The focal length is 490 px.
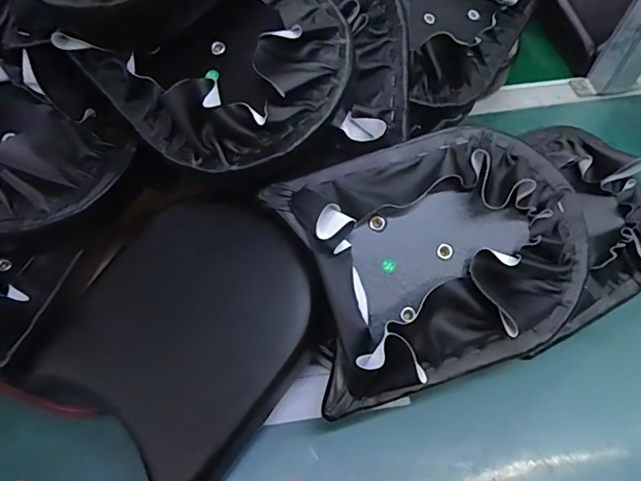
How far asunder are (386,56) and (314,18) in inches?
3.06

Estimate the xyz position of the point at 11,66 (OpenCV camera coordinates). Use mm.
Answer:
(-256, -144, 408)

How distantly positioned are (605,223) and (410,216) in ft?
0.731

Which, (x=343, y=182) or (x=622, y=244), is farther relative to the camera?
(x=622, y=244)

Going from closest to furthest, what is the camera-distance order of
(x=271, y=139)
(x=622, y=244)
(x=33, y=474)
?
(x=271, y=139) < (x=33, y=474) < (x=622, y=244)

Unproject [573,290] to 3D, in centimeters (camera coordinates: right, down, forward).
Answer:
(18.0, 3.5, 35.0)

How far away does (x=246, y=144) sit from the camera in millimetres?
343

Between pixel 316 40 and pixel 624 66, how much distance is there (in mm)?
434

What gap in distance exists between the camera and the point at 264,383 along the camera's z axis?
13.98 inches

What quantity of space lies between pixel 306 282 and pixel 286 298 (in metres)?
0.021

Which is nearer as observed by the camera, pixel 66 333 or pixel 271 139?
pixel 271 139

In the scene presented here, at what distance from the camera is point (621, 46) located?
0.577 m

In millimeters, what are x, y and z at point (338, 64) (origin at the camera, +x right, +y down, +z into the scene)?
(13, -126, 352)

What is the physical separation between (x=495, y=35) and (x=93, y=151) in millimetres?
403

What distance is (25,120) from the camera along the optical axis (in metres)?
0.416

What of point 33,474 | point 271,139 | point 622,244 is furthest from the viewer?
point 622,244

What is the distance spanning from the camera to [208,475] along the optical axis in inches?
13.72

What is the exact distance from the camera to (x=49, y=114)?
1.377 feet

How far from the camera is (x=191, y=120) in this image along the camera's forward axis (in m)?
0.334

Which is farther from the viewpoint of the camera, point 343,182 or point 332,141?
point 332,141

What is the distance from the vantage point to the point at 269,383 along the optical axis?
13.96 inches

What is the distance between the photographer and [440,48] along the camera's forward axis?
460 mm

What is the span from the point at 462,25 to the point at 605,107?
9.85 inches
